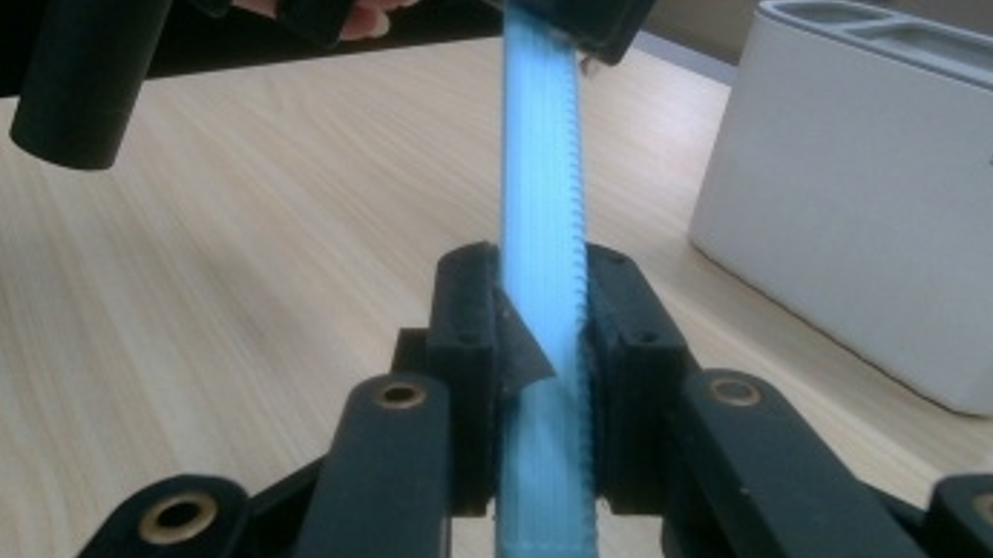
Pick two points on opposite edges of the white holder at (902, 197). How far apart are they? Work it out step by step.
True size ≈ 13.8 cm
Opposite edges: (866, 358), (952, 26)
Size in the image = √((952 − 866)² + (358 − 26)²) = 343 px
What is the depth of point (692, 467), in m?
0.064
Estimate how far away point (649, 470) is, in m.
0.074
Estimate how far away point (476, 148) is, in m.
0.371
